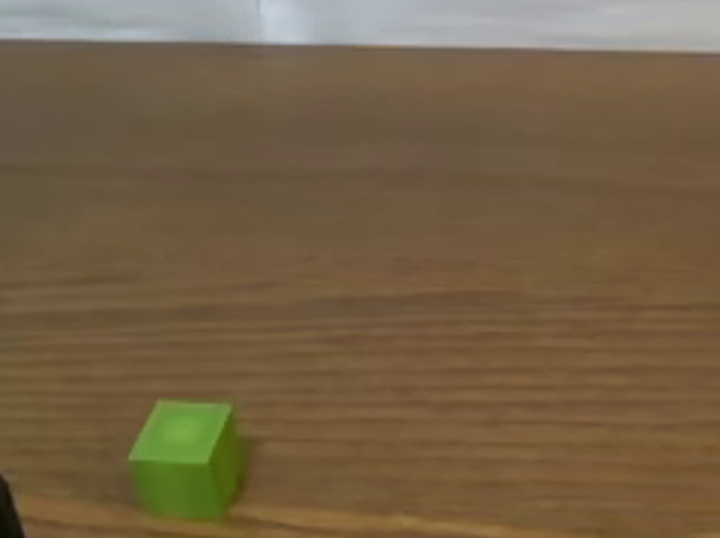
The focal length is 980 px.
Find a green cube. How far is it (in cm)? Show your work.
Pixel: (189, 455)
Opposite edges: (129, 457), (243, 464)
Size in the image = √((243 − 129)² + (464 − 457)²) = 114 px
Physical size ≈ 3.6 cm
Depth = focal length × physical size ÷ size in the image = 980 × 3.6 ÷ 114 = 30.9 cm
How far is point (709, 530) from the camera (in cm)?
30.9
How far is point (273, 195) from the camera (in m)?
0.487
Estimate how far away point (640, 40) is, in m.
0.622
